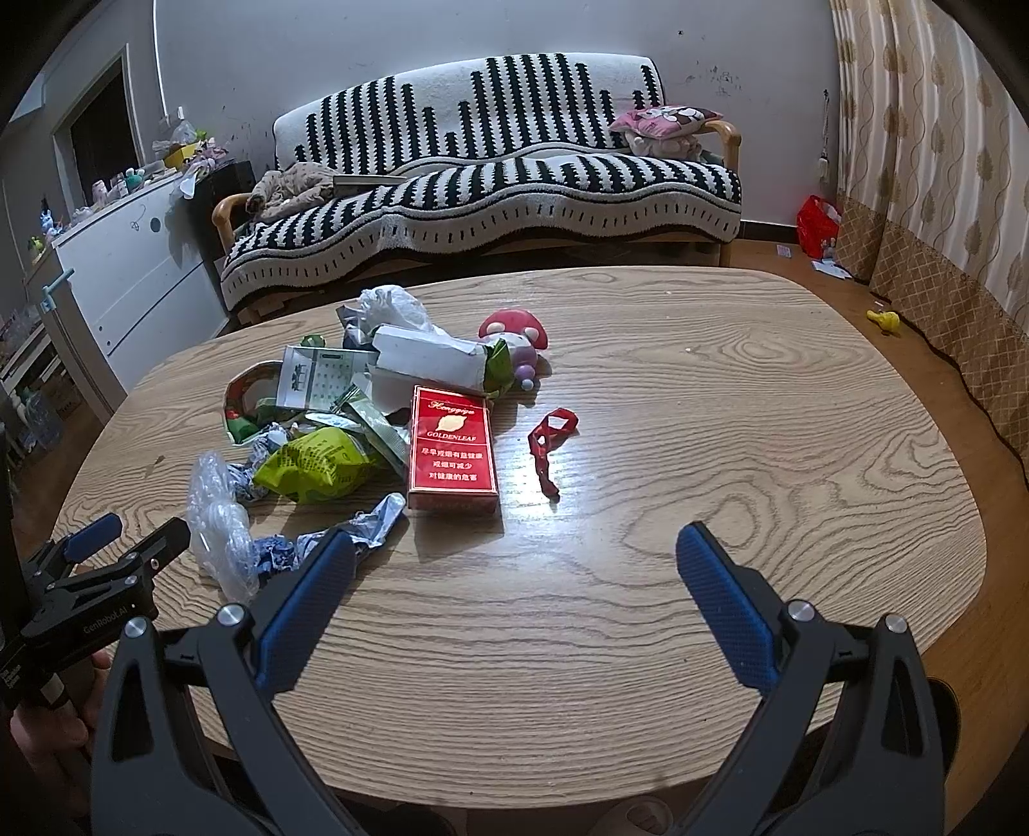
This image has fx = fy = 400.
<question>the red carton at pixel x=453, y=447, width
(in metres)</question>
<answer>Around 0.053 m.</answer>
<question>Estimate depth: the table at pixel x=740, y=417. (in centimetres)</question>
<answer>Around 28.2 cm.</answer>
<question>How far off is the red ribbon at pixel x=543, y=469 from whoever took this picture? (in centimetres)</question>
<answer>Around 26.7 cm.</answer>
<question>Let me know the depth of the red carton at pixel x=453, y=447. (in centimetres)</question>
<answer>Around 24.9 cm.</answer>
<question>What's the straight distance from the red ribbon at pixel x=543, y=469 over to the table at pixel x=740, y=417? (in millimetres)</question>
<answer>Around 166 mm.</answer>
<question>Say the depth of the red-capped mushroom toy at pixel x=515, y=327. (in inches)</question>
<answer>Around 13.1 in.</answer>
